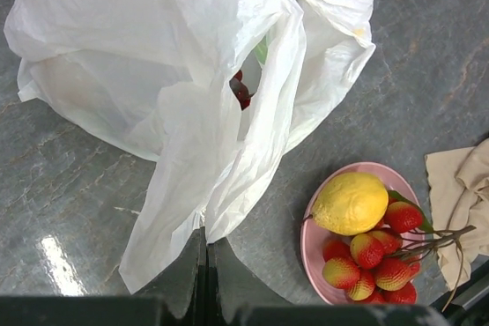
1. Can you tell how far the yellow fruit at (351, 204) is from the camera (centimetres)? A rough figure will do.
The camera is 38 centimeters from the yellow fruit at (351, 204).
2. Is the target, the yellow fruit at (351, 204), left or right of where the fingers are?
Right, that's it.
